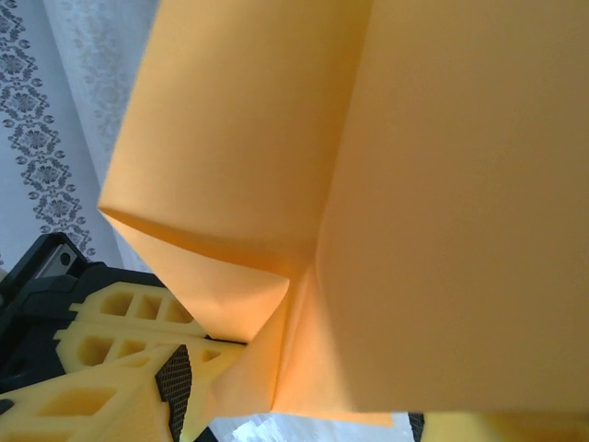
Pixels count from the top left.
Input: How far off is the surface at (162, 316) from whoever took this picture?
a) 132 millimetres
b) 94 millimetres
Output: a
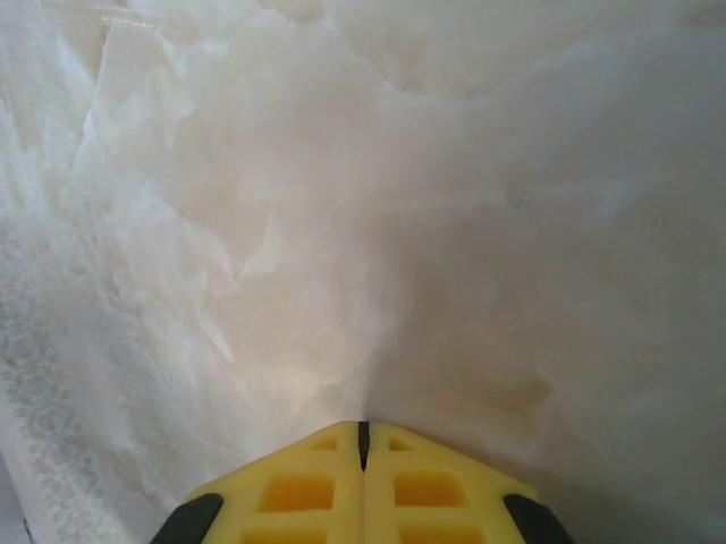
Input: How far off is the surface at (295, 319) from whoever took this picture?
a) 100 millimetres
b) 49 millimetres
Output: a
